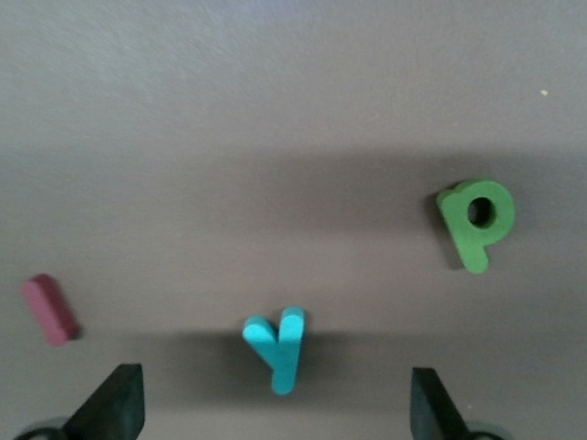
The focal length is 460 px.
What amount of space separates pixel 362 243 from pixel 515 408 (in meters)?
0.098

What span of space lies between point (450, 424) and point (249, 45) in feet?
0.434

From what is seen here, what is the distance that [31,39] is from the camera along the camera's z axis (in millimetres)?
162

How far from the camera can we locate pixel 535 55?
15.4cm

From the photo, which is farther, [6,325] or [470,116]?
[6,325]

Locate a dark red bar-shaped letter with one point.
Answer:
(51, 308)

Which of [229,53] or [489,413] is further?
[489,413]

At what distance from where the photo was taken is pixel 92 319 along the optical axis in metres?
0.187

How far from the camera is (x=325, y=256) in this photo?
17.5 cm

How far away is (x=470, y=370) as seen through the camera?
184 mm

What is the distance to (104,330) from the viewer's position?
0.188 m

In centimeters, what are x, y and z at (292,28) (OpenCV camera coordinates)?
(0.0, -6.6, 15.6)

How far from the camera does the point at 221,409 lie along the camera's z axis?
0.194 meters

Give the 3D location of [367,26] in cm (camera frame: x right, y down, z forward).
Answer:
(2.6, -6.6, 15.4)

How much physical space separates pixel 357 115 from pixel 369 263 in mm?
56

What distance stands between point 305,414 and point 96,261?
105mm

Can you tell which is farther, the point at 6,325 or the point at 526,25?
the point at 6,325

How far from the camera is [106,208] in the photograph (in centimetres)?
17.5
